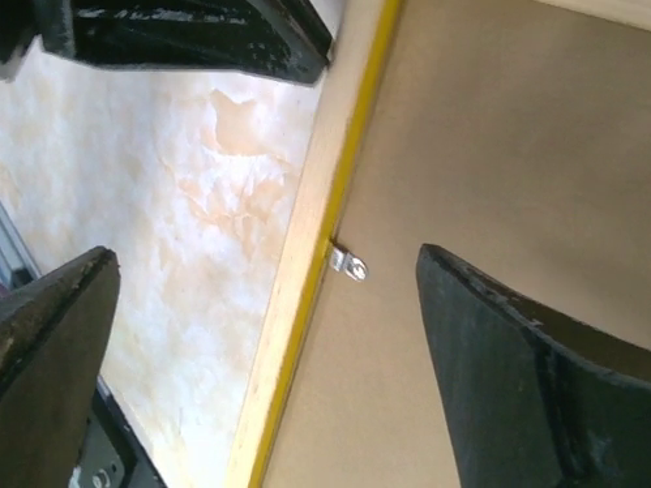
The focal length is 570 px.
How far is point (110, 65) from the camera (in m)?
0.17
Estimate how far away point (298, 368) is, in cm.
23.4
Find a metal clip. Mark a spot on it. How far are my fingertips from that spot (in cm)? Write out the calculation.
Where the fingertips would meet: pixel (267, 256), depth: about 14.9 cm
Metal clip: pixel (345, 262), depth: about 20.6 cm
Ahead = object depth - fingertip depth = 20.6 - 14.9 = 5.7 cm
Right of the fingertips: about 2.7 cm
Down from the fingertips: about 1.0 cm
Distance = sqrt(ahead^2 + right^2 + down^2) = sqrt(5.7^2 + 2.7^2 + 1.0^2) = 6.4 cm
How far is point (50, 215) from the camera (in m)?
0.42
